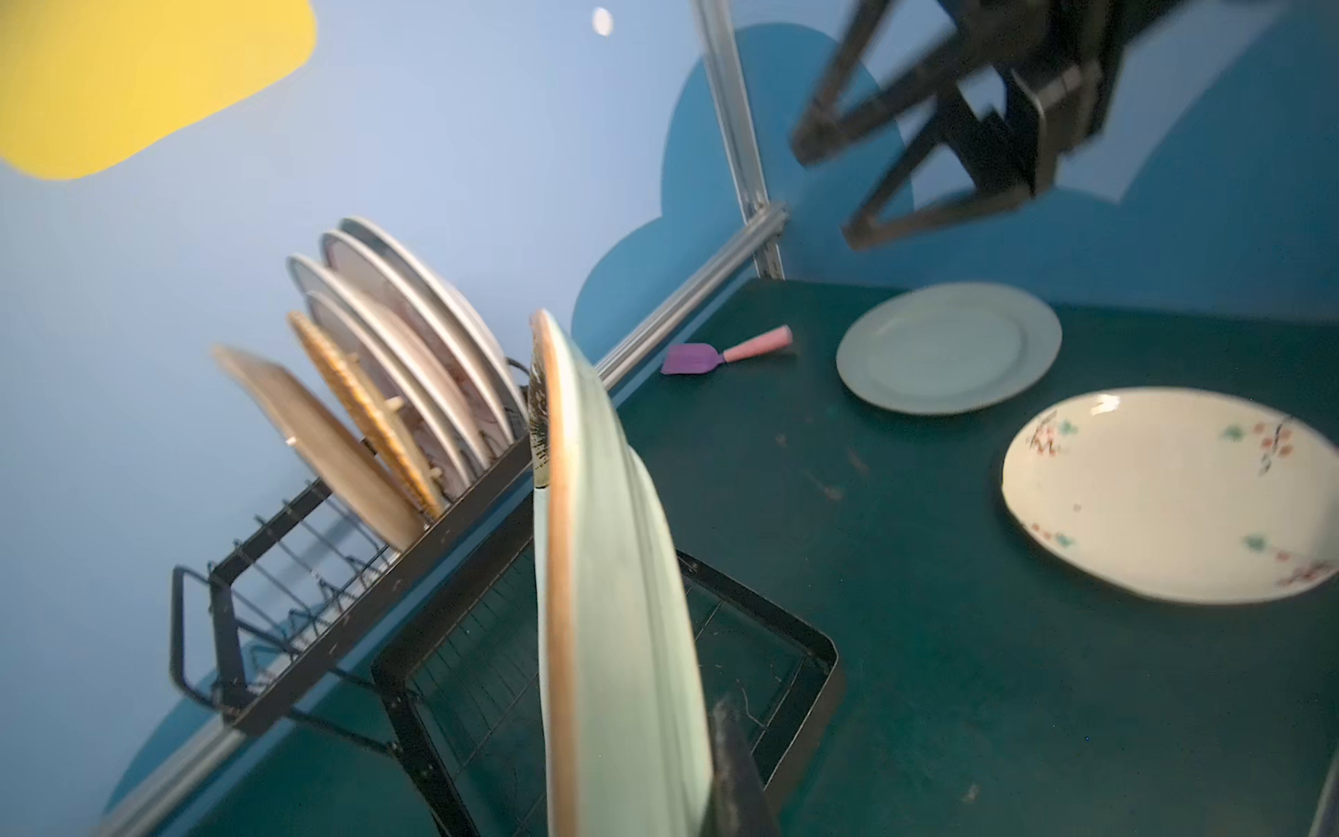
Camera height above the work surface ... 0.413m
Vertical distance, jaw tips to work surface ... 0.318m
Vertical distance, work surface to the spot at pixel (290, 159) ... 0.426m
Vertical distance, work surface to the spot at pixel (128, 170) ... 0.468m
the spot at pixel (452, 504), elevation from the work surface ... 0.241m
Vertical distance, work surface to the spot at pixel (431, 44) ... 0.446m
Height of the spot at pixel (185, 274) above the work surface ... 0.398m
